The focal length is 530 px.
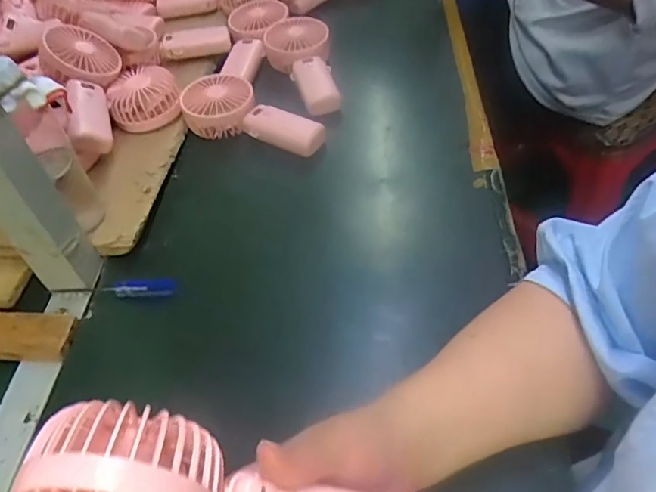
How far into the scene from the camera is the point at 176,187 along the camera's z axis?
58.8 centimetres

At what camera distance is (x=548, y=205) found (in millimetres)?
1285

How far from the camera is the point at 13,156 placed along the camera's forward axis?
1.322 feet

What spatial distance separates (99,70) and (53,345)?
1.076ft

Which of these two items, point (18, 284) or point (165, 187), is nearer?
point (18, 284)

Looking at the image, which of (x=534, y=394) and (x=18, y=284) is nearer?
(x=534, y=394)

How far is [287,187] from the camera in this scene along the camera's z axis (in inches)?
22.01

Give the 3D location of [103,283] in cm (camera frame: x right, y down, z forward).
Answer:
(-21.1, 3.5, 49.9)

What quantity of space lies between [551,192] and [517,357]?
3.325 feet

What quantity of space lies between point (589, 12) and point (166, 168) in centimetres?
68.2

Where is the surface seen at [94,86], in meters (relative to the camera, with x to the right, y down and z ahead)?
(-0.265, -0.182, 0.602)

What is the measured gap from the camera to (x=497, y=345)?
0.346 meters

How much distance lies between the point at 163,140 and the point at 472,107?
0.357m

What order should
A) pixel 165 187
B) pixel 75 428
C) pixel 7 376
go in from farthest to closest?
pixel 165 187
pixel 7 376
pixel 75 428

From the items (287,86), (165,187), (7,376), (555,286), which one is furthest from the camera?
(287,86)

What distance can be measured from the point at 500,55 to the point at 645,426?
967 mm

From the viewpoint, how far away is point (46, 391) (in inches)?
17.52

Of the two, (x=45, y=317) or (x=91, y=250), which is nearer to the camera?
(x=45, y=317)

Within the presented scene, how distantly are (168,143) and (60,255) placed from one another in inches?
7.92

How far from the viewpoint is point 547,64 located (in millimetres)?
898

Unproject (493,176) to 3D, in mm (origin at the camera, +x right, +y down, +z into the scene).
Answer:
(169, -71, 547)

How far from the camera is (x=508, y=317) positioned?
1.202 feet

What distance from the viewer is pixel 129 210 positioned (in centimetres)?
54.5
